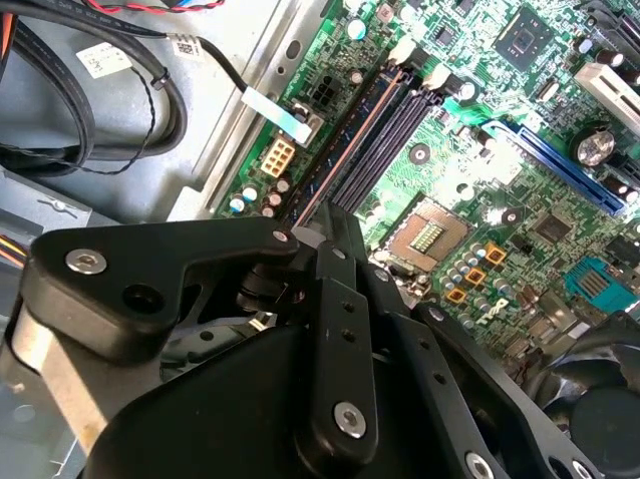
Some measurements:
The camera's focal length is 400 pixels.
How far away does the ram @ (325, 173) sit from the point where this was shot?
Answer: about 18.9 cm
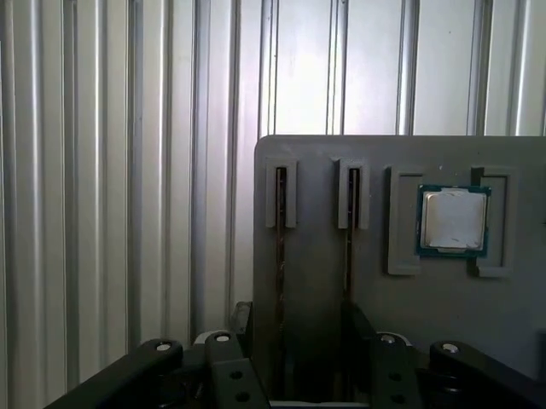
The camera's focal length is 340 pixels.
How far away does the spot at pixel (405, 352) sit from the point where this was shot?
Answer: about 9.9 cm
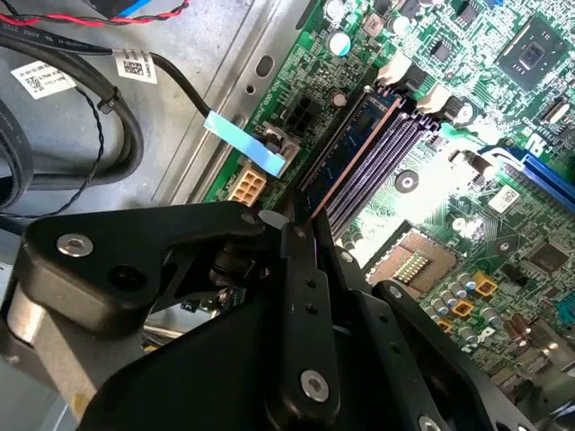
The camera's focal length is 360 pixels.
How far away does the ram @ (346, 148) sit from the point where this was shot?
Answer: about 14.0 cm
